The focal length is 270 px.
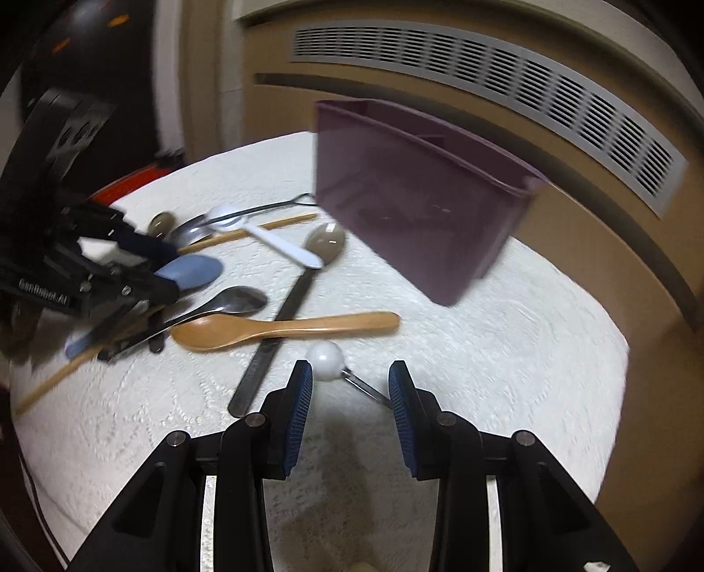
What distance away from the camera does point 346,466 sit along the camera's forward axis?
0.119 meters

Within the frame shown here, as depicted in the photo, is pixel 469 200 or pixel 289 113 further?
pixel 289 113

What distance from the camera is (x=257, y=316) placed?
0.170 metres

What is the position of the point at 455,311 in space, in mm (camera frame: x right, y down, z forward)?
(79, 10, 193)

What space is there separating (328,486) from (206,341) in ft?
0.351

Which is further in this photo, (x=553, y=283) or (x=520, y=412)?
(x=553, y=283)

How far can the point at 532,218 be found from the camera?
246 millimetres

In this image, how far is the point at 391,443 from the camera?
0.129m

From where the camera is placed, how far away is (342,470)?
118 millimetres

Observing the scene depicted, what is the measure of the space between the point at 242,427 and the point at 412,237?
157 mm

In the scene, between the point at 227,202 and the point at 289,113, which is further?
the point at 289,113

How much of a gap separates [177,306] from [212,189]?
16.9cm

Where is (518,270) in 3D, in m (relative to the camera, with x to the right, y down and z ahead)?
(0.168, -0.027, 0.232)

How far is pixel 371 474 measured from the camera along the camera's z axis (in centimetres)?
11.7

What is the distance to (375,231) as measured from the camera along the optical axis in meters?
0.209

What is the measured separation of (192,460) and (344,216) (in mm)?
214

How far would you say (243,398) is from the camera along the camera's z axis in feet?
0.439

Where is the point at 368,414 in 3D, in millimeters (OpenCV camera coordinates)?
(10, 64, 139)

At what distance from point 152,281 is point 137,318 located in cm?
4.7

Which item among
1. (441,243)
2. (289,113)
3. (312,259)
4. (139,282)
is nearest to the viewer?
(139,282)

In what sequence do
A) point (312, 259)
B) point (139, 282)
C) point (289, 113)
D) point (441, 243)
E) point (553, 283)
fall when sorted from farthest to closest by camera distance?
point (289, 113) → point (553, 283) → point (312, 259) → point (441, 243) → point (139, 282)

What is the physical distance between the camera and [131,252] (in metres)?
0.154

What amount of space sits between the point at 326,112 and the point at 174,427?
24.4 cm
